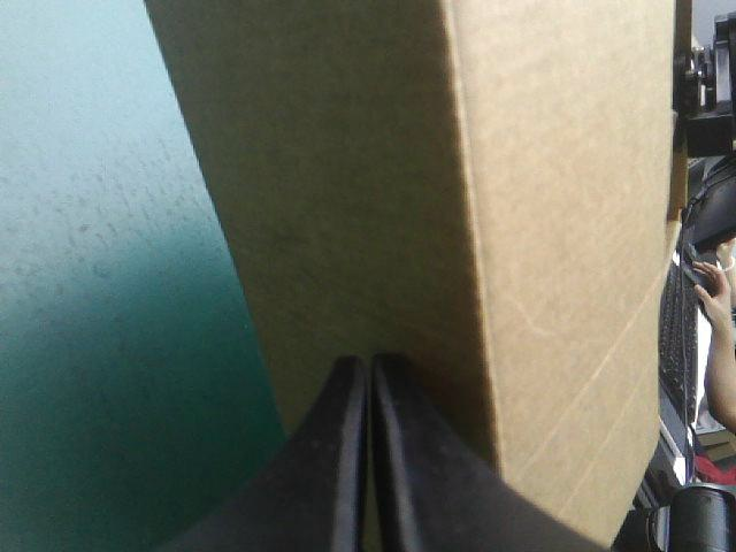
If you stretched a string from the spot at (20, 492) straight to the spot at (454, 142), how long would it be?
roughly 252 millimeters

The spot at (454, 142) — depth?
roughly 88 millimeters

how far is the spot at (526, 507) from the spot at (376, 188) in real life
roughly 57 millimeters

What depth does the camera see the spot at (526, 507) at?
roughly 66 millimeters

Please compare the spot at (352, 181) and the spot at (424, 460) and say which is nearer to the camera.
the spot at (424, 460)

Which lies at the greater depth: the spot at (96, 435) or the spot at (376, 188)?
the spot at (96, 435)

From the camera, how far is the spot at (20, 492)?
roughly 243 millimeters

